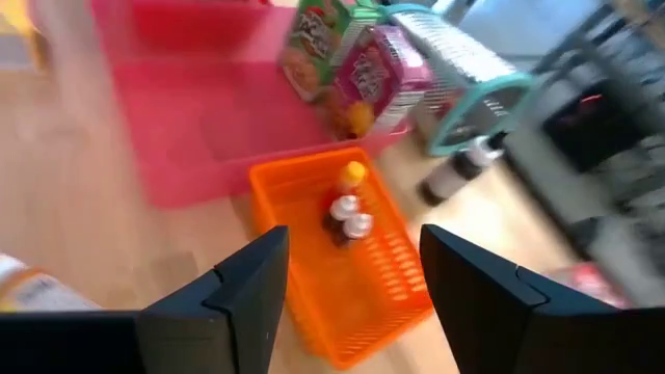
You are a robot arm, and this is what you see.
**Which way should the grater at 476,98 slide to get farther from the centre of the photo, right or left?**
Right

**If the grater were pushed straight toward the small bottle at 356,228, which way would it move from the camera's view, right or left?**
Left

